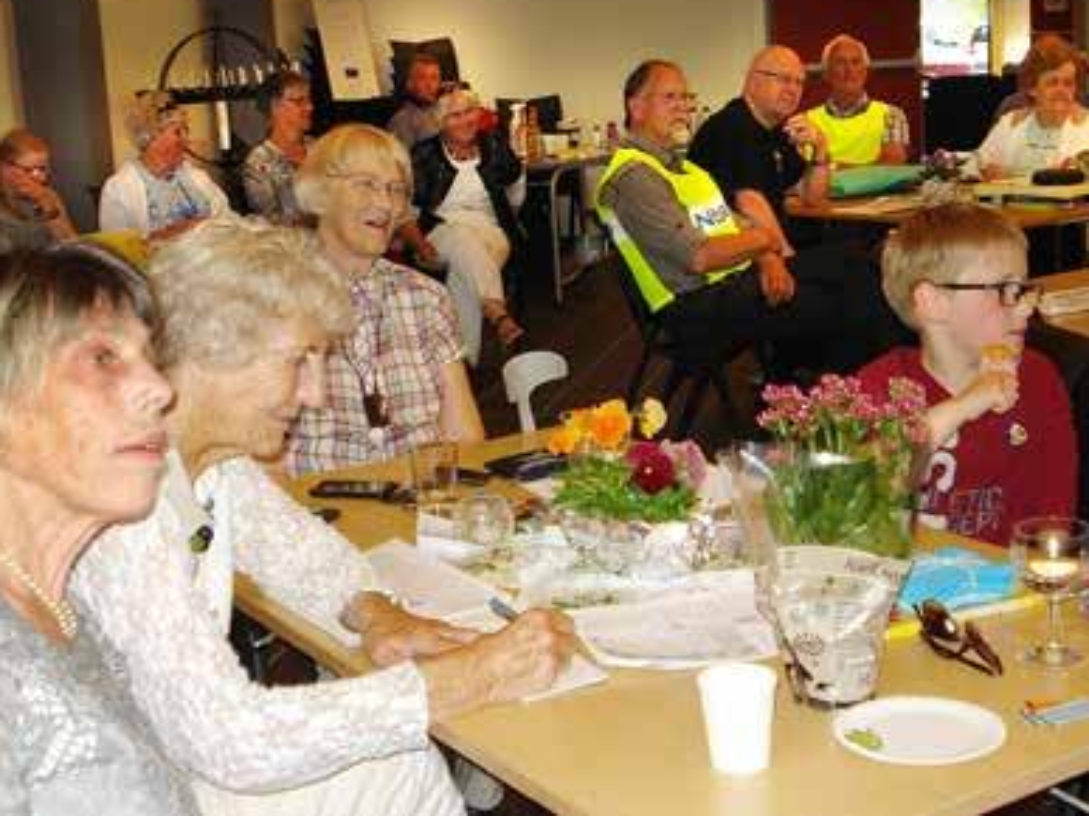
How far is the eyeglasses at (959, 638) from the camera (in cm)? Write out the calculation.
Edges: (915, 613), (1003, 668)
Real span ≈ 12.2 cm
Span in pixels = √((1003 − 915)² + (668 − 613)²) = 104 px
Focal length ≈ 1640 px
Distance from the camera = focal length × real span ÷ span in pixels = 1640 × 12.2 ÷ 104 = 192.4 cm
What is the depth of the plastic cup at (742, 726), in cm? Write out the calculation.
Edges: (736, 662), (736, 776)
Real span ≈ 11.3 cm
Span in pixels = 776 − 662 = 114 px
Distance from the camera = focal length × real span ÷ span in pixels = 1640 × 11.3 ÷ 114 = 162.6 cm
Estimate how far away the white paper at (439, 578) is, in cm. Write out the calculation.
Edges: (365, 552), (494, 618)
Real span ≈ 20.5 cm
Span in pixels = √((494 − 365)² + (618 − 552)²) = 145 px
Distance from the camera = focal length × real span ÷ span in pixels = 1640 × 20.5 ÷ 145 = 231.9 cm
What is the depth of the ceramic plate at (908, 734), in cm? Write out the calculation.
Edges: (832, 730), (1007, 730)
Real span ≈ 18.2 cm
Span in pixels = 1007 − 832 = 175 px
Distance from the camera = focal length × real span ÷ span in pixels = 1640 × 18.2 ÷ 175 = 170.6 cm
